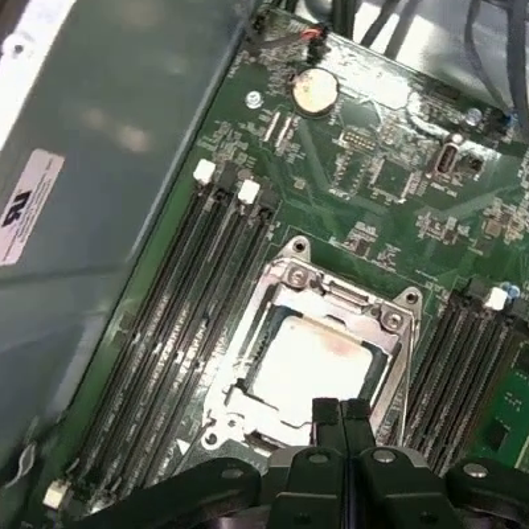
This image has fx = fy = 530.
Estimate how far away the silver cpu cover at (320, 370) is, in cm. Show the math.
True span: about 7.5 cm
Edge pixels: (234, 334), (390, 400)
Span in the image = sqrt((390 - 234)^2 + (400 - 334)^2) = 169 px
Distance from the camera = focal length * true span / span in the image = 530 * 7.5 / 169 = 23.5 cm
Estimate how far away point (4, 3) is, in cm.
8.8
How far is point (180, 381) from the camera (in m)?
0.231
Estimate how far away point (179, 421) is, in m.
0.230
